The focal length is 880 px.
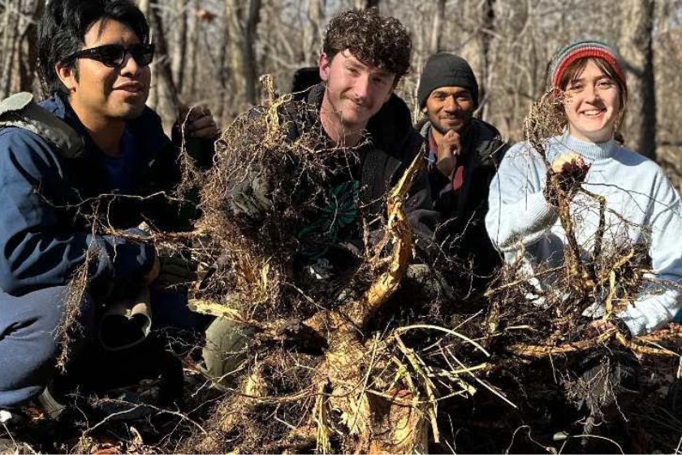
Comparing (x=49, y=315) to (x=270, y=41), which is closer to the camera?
(x=49, y=315)

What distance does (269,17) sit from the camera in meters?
15.7

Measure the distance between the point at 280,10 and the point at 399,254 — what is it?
14348 millimetres

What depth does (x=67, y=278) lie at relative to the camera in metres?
2.67

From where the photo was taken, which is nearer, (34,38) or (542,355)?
(542,355)

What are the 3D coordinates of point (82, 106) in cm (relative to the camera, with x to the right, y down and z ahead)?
(-87, -41, 296)

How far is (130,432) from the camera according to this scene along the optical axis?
2.82 m

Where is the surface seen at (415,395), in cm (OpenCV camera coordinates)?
(20, 45, 237)

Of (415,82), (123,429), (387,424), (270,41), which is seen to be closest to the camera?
(387,424)

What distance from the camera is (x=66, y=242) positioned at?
265 cm

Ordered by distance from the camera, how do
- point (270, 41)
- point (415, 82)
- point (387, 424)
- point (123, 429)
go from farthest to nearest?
1. point (270, 41)
2. point (415, 82)
3. point (123, 429)
4. point (387, 424)

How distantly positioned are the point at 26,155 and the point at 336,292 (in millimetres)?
1042

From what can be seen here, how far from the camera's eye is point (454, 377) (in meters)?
2.43

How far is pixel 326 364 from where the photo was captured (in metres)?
2.47

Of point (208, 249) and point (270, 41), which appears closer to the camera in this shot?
point (208, 249)

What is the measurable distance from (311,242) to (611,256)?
34.3 inches

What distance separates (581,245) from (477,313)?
0.39m

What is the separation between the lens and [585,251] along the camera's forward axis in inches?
104

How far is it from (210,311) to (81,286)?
390 millimetres

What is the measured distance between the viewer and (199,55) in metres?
20.4

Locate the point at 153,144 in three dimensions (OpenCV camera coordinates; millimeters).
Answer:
(-670, -298, 3133)

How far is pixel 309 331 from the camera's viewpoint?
249 centimetres

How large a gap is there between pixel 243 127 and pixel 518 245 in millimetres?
940
